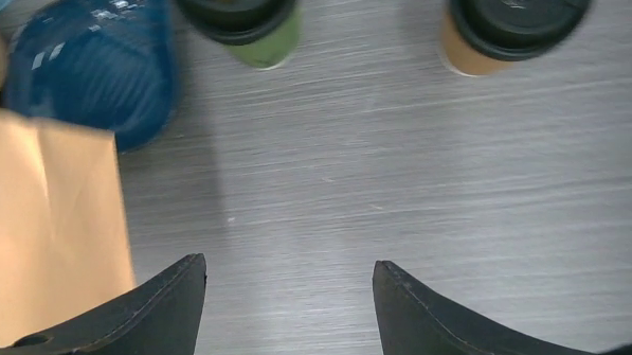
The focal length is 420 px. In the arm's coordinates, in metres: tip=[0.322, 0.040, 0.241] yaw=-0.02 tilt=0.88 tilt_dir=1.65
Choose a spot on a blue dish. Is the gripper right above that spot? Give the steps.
Blue dish: at (92, 59)
Spot straight below the gripper: (322, 237)
Offset right in the picture ≈ -0.207 m
Offset up in the picture ≈ 0.160 m
Picture right, in the arm's axes = (cos(yaw), sin(yaw)) = (cos(-0.02), sin(-0.02)) = (1.000, -0.020)
Picture up, in the arm's axes = (-sin(yaw), cos(yaw)) = (0.020, 1.000)
Move = offset right × picture right + offset up × picture up = -0.207 × (1.000, -0.020) + 0.160 × (0.020, 1.000) = (-0.204, 0.164) m
New position = tip + move = (0.322, 0.040) + (-0.204, 0.164) = (0.118, 0.204) m
Distance to move = √((-0.204)² + 0.164²) = 0.262 m
Lined up (within 0.02 m)? 0.262 ≥ 0.02, so no
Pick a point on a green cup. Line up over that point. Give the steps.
Green cup: at (242, 5)
Spot straight below the gripper: (322, 237)
Offset right in the picture ≈ -0.041 m
Offset up in the picture ≈ 0.146 m
Picture right, in the arm's axes = (cos(yaw), sin(yaw)) = (cos(-0.02), sin(-0.02)) = (1.000, -0.020)
Picture up, in the arm's axes = (-sin(yaw), cos(yaw)) = (0.020, 1.000)
Move = offset right × picture right + offset up × picture up = -0.041 × (1.000, -0.020) + 0.146 × (0.020, 1.000) = (-0.038, 0.147) m
New position = tip + move = (0.322, 0.040) + (-0.038, 0.147) = (0.284, 0.187) m
Distance to move = √((-0.038)² + 0.147²) = 0.152 m
Lined up to begin with (within 0.02 m)? 0.152 ≥ 0.02, so no
